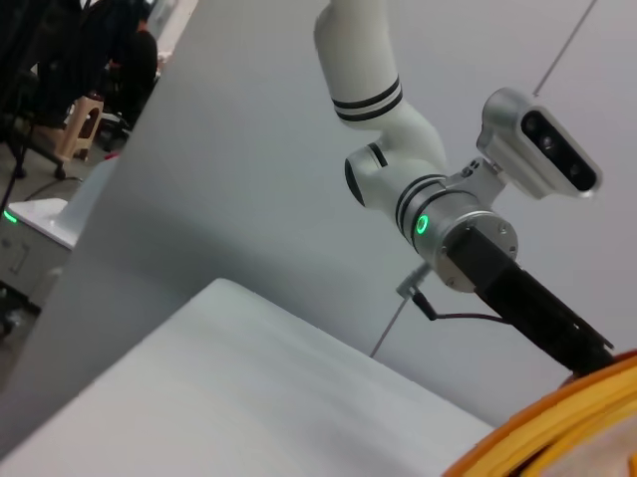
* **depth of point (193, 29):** 76.6 cm
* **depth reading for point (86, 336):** 83.9 cm
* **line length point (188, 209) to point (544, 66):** 48.6 cm
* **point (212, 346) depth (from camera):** 59.5 cm
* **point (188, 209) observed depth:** 80.1 cm
